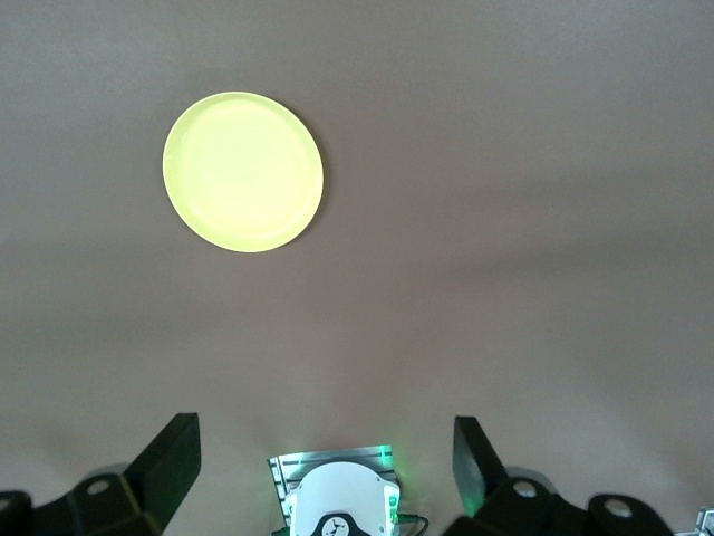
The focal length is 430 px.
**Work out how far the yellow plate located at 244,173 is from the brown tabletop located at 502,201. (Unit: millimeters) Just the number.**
314

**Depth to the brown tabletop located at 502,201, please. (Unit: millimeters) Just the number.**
533

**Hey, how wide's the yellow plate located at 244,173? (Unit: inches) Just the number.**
7.3

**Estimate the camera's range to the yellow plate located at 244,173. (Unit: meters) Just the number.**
0.509

